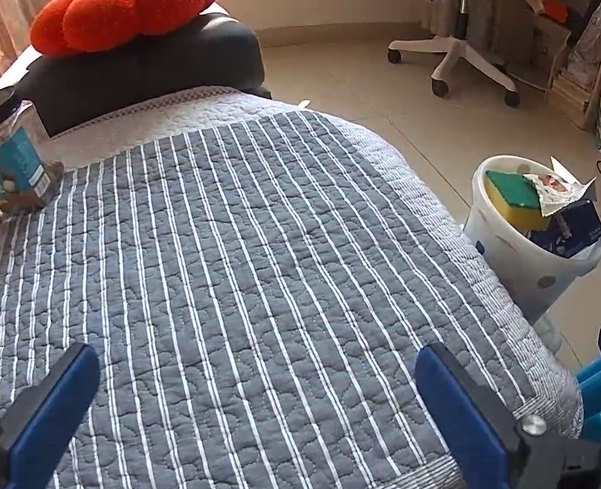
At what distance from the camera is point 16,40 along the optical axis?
90.8 cm

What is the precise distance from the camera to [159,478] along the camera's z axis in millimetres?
224

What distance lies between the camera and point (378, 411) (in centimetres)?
26.9

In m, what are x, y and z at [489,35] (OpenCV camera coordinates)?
(0.946, -0.986, 1.455)

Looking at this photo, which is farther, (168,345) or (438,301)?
(438,301)

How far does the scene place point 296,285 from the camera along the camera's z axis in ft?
1.150

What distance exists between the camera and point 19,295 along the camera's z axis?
1.076 ft

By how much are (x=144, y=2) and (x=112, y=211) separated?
0.344 meters

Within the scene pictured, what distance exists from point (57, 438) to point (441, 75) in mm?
1437

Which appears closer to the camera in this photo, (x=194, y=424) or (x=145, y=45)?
(x=194, y=424)

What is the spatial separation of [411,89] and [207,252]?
3.813ft

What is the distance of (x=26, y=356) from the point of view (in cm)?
28.1

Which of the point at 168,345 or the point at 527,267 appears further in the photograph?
the point at 527,267

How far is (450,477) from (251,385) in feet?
0.577

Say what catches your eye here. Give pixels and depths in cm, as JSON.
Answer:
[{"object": "orange pumpkin pillow", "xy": [126, 8], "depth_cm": 45.0}, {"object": "quilt", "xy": [224, 285], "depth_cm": 34.8}]

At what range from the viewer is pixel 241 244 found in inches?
15.06

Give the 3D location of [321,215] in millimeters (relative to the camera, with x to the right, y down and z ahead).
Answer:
(23, -31, 412)

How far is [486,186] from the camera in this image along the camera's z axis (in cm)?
40.1
